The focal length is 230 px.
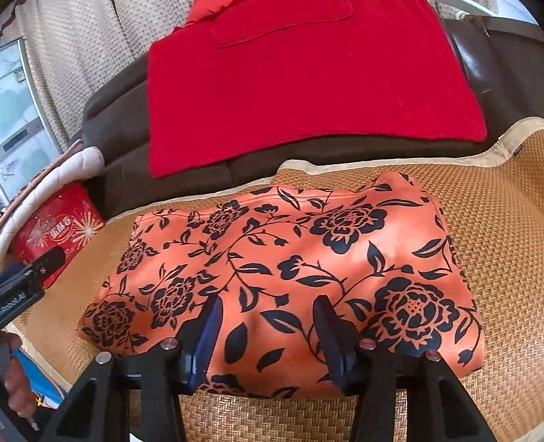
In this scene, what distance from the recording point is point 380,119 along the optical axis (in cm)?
42.5

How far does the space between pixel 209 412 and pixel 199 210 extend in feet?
0.970

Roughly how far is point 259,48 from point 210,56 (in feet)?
0.445

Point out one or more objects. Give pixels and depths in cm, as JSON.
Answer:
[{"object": "cloth", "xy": [299, 258], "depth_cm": 22.1}]

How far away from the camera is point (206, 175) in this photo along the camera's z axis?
54.0 centimetres

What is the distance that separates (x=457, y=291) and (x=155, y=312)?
12.12 inches

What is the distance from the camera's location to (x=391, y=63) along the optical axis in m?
0.392

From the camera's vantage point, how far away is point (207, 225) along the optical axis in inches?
12.75

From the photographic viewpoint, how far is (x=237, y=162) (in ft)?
1.705

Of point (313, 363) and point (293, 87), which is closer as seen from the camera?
point (313, 363)

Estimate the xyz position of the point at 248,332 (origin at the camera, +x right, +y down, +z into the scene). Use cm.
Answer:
(-1.8, 9.0, 17.1)

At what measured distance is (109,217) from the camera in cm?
62.8

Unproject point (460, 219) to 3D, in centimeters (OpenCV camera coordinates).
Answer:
(26.1, -0.7, 24.1)

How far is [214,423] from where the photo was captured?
0.135 meters

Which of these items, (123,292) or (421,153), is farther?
(421,153)

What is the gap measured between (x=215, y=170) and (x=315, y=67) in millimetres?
342

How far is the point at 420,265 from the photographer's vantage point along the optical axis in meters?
0.173

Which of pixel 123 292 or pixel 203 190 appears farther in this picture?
pixel 203 190
